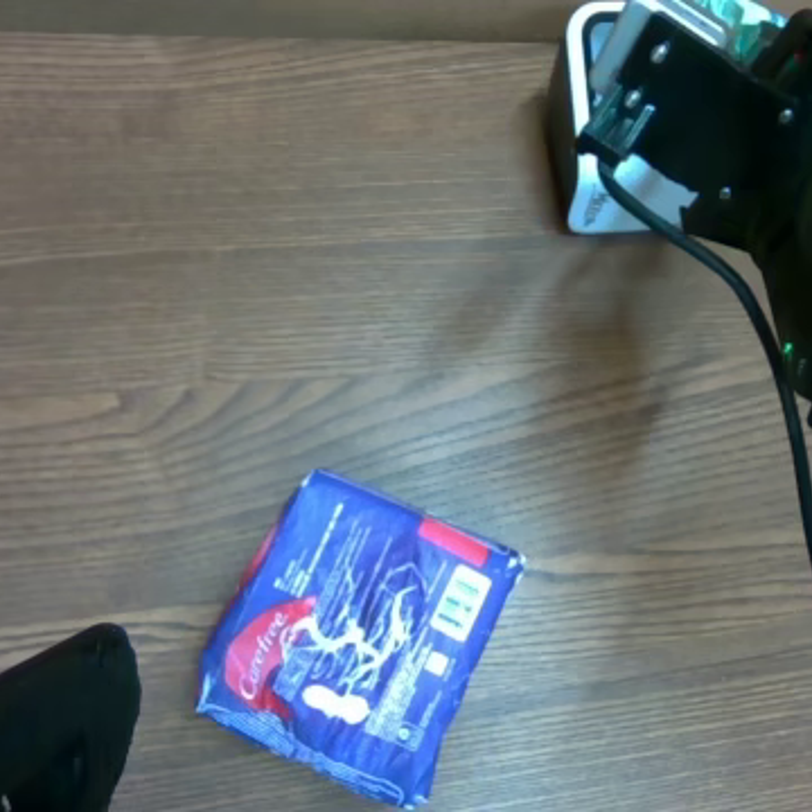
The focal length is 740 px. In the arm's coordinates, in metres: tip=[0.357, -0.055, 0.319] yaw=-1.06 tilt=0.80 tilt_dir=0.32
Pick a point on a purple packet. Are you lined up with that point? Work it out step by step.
Purple packet: at (348, 643)
Where the gripper would land if lowered vertically: (397, 659)
Gap right in the picture ≈ -0.023 m
Gap up in the picture ≈ 0.007 m
Picture right, in the arm's axes = (cos(yaw), sin(yaw)) = (cos(-1.06), sin(-1.06)) = (0.489, -0.872)
Picture up, in the arm's axes = (-sin(yaw), cos(yaw)) = (0.872, 0.489)
Move = gap right × picture right + gap up × picture up = -0.023 × (0.489, -0.872) + 0.007 × (0.872, 0.489) = (-0.005, 0.023) m
New position = tip + move = (0.357, -0.055) + (-0.005, 0.023) = (0.352, -0.032) m
Length of the move = √((-0.005)² + 0.023²) = 0.024 m
Lined up (within 0.02 m)? 0.024 ≥ 0.02, so no
